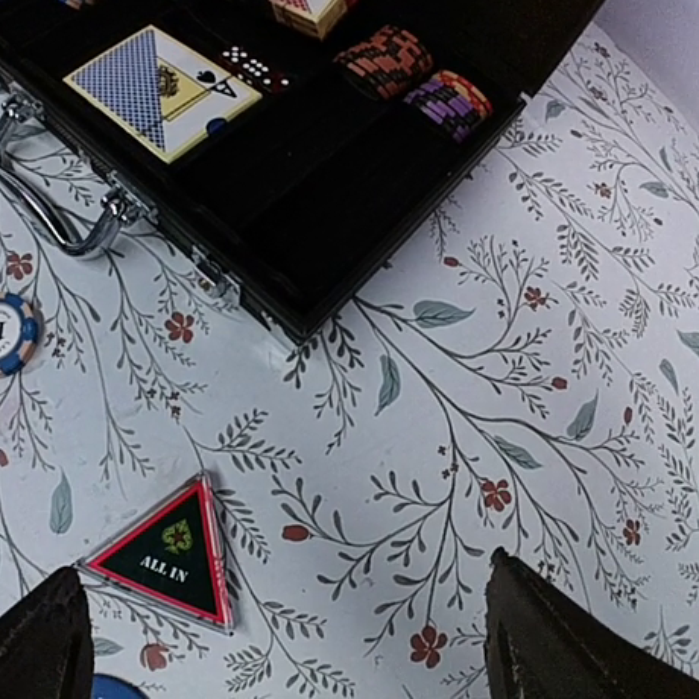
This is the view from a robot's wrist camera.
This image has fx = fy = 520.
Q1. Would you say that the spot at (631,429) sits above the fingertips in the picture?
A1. Yep.

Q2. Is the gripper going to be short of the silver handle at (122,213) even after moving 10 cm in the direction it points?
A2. Yep.

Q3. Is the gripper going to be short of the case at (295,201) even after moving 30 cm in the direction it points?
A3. Nope.

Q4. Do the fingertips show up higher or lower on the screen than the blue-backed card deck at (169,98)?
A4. Lower.

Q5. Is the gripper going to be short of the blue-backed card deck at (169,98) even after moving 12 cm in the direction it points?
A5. Yep.

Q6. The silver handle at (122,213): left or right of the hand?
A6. Left.

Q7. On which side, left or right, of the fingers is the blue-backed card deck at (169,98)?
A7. Left.

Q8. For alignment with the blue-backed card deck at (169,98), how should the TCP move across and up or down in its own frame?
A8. Left by 5.7 cm, up by 9.2 cm.

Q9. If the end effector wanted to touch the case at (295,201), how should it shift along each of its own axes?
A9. Right by 0.5 cm, up by 4.3 cm, forward by 16.9 cm.

